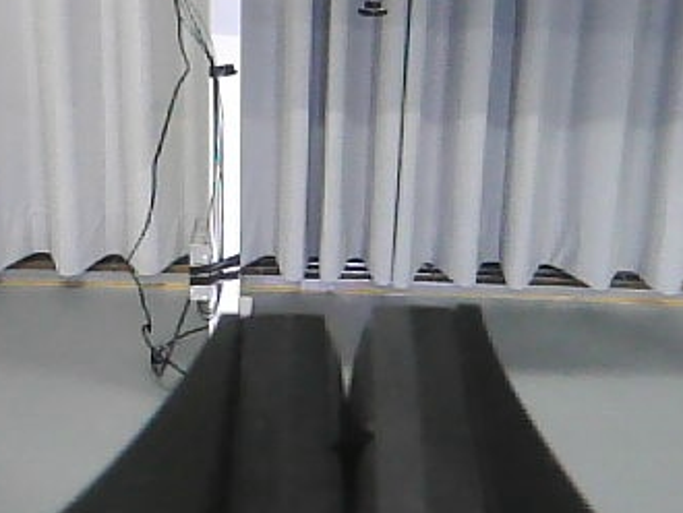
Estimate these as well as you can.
Along the camera's viewing axis, point (172, 348) is 1.89 m out.
Point (675, 170) lies at a distance from point (516, 240) of about 0.35 m.
The distance from the camera to point (443, 501) is 0.08 m.
Judging by eye, point (183, 141) is 2.05 m from the camera.
From the lens, point (675, 170) is about 2.04 m away.
